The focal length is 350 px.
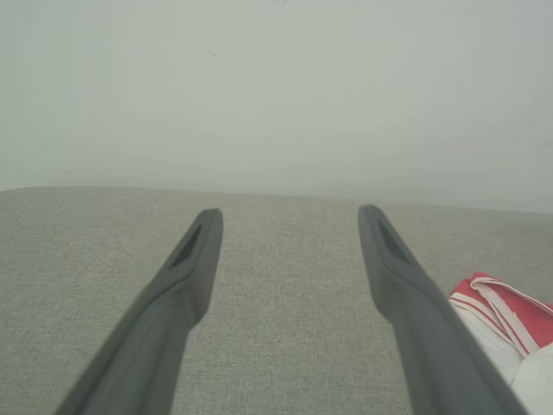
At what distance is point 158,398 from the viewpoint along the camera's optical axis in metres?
0.066

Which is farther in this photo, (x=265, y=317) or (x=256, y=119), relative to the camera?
(x=256, y=119)

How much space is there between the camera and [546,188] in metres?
0.659

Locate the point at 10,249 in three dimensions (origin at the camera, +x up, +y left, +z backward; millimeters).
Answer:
(-41, 259, -351)

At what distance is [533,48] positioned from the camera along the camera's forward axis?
1.754 ft

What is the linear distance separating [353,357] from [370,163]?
0.451m

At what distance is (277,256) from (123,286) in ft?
0.462

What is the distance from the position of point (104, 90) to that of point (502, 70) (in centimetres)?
68.5

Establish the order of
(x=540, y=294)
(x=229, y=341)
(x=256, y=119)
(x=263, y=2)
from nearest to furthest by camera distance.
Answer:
1. (x=229, y=341)
2. (x=540, y=294)
3. (x=263, y=2)
4. (x=256, y=119)

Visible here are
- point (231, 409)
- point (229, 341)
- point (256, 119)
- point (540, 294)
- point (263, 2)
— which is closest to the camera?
point (231, 409)

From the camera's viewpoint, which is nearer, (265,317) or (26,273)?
(265,317)

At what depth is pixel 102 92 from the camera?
590mm

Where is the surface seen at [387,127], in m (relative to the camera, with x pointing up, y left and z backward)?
(0.146, -0.201, -0.605)

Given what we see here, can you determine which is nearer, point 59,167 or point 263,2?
point 263,2

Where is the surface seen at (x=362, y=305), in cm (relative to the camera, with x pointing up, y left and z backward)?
(-8.5, -7.4, -29.5)

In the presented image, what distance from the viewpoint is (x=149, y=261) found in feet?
1.104

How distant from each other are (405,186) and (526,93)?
273 millimetres

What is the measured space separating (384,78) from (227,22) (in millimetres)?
272

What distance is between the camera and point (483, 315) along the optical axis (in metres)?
0.273

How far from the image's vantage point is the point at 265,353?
0.254 meters

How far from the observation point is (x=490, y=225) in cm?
43.7

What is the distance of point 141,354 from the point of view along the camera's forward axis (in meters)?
0.065

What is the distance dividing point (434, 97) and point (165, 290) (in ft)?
2.042
